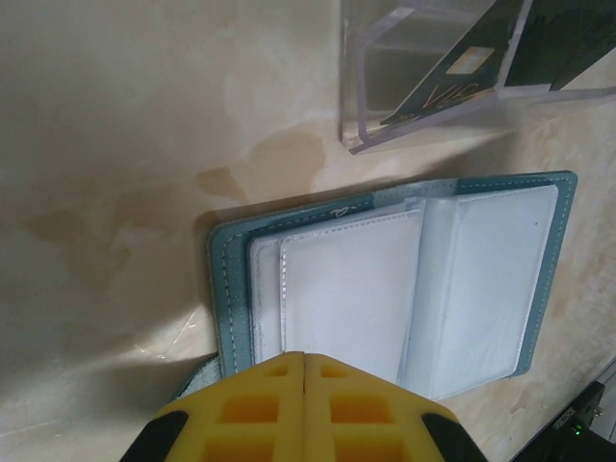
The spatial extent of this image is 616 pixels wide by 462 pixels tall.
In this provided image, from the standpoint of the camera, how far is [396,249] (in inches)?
5.19

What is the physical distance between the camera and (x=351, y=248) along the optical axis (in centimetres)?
11.9

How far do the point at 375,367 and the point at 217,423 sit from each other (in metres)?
0.096

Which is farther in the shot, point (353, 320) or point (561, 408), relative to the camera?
point (561, 408)

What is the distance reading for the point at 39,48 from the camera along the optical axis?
0.226ft

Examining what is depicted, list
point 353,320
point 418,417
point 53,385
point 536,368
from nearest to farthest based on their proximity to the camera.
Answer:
point 418,417 → point 53,385 → point 353,320 → point 536,368

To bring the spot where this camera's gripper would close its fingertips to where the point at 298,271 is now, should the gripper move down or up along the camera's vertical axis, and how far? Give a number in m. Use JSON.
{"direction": "up", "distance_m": 0.023}

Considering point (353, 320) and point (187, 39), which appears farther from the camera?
point (353, 320)

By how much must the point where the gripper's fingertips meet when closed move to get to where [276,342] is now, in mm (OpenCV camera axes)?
(-8, -2, 21)

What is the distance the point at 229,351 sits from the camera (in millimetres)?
109

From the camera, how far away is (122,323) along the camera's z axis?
3.68 inches

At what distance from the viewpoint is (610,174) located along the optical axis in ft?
0.854

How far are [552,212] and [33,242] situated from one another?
0.179 m

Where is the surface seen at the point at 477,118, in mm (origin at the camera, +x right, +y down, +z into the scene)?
(71, -47, 152)

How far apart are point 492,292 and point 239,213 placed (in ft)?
0.383

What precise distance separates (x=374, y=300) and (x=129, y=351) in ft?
0.262

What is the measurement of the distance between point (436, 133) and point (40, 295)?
132 millimetres

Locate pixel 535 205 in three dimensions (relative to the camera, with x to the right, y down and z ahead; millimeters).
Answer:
(94, -12, 150)

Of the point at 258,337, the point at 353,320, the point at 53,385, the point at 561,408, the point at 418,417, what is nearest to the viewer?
the point at 418,417

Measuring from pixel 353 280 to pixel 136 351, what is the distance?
0.068 meters

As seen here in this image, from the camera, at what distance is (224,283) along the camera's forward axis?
0.334 feet

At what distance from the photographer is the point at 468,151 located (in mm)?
155

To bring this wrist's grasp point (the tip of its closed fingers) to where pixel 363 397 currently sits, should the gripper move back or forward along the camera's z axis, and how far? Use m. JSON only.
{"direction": "back", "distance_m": 0.022}

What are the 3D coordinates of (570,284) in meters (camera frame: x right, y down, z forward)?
(0.202, 0.038, 0.282)

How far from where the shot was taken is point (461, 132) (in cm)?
14.9

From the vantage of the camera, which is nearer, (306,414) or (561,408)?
(306,414)

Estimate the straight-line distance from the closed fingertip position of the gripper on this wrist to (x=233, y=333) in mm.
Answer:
25
